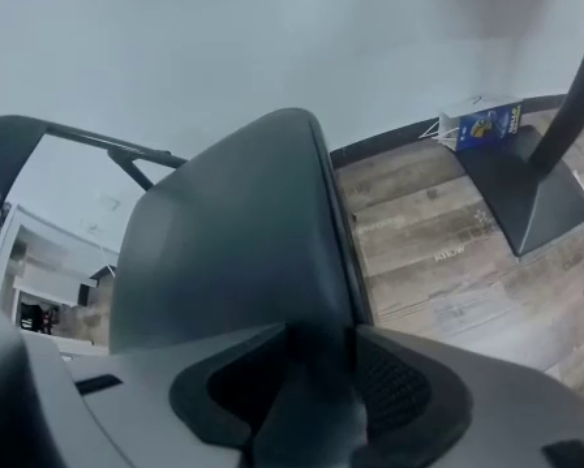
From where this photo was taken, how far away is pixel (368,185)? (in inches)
23.0 inches
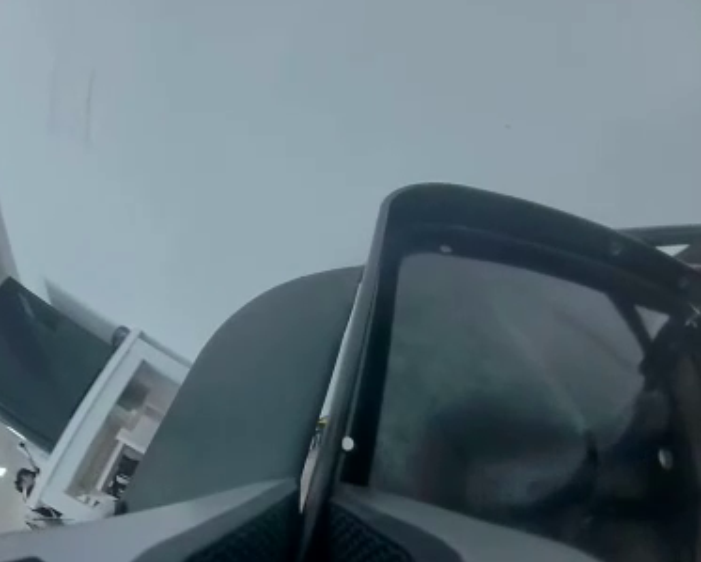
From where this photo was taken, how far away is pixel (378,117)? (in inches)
14.3 inches
